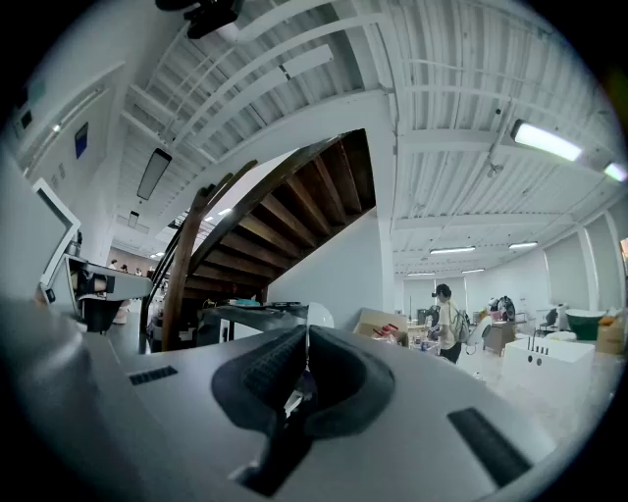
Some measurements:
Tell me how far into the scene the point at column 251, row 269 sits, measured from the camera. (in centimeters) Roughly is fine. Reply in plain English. The camera is separated from the point at column 251, row 269 by 186 centimeters.
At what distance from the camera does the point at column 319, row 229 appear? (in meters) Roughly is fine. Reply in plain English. The depth of the point at column 319, row 229 is 1.94 meters.
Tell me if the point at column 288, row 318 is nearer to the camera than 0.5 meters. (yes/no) no
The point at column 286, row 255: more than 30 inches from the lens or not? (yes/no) yes
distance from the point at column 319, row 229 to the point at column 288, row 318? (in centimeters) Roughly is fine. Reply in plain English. Measured in 3D, the distance from the point at column 319, row 229 to the point at column 288, row 318 is 124 centimeters.
